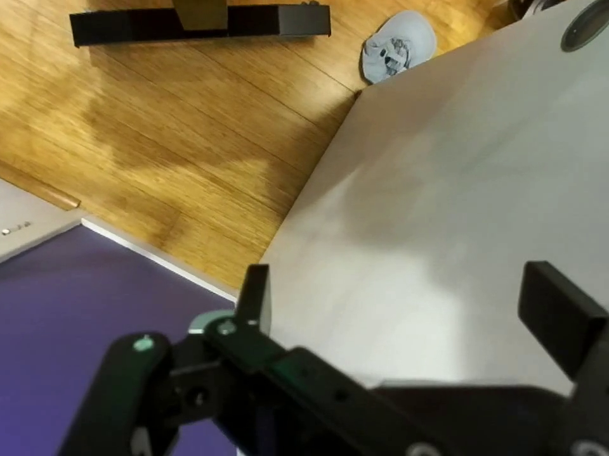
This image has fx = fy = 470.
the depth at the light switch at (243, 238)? This image doesn't seem to have a light switch in it.
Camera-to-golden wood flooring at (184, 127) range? 1203 millimetres.
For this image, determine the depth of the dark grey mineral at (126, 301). I don't see any dark grey mineral in this image.
